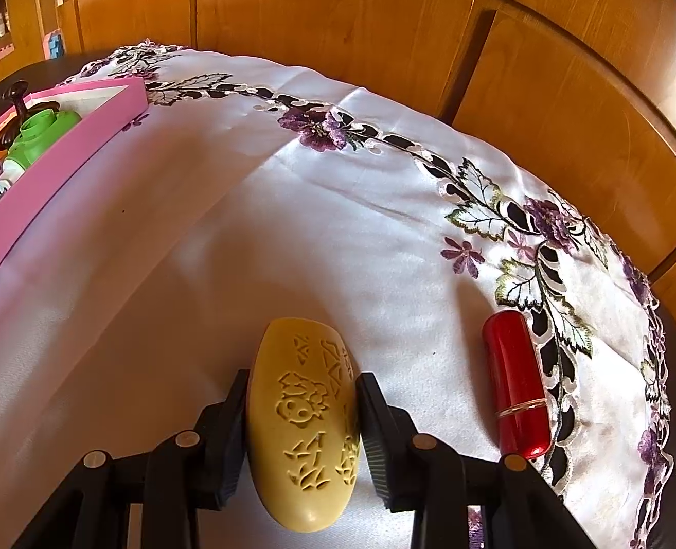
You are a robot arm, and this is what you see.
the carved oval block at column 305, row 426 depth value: 0.086 meters
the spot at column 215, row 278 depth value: 0.135 meters
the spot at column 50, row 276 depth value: 0.111 meters
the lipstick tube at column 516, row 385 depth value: 0.117 meters
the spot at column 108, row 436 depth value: 0.085 meters
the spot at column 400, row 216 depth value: 0.184 meters
